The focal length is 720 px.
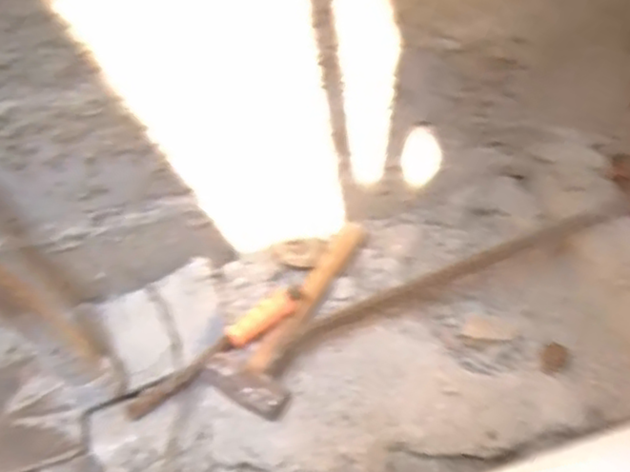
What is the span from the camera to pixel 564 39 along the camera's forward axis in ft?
3.015

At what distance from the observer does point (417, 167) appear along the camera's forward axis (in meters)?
1.014

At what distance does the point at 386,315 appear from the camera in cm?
93.8

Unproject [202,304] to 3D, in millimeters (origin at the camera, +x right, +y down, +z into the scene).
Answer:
(-149, 91, 941)

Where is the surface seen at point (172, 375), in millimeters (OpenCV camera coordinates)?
(-185, 182, 926)

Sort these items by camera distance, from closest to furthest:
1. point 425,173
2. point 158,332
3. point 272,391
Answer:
point 272,391, point 158,332, point 425,173

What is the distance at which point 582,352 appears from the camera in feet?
3.209

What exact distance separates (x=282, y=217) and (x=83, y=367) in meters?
0.689

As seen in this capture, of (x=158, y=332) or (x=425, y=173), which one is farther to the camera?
(x=425, y=173)

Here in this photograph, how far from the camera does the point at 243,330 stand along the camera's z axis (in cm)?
90.8

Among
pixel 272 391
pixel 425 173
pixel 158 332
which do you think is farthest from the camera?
pixel 425 173

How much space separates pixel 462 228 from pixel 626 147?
0.991 ft

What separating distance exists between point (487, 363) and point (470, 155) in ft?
1.012

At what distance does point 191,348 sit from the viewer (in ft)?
3.065

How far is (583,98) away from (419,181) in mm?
255

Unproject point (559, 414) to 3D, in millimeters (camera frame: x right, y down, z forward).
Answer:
(295, 216, 879)

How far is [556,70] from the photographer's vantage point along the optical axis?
0.958 metres

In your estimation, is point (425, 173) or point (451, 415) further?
point (425, 173)

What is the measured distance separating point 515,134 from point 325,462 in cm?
52.6

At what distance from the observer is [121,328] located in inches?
36.76

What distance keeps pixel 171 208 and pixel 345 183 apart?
0.805 feet

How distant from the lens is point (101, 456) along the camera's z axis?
0.883 metres
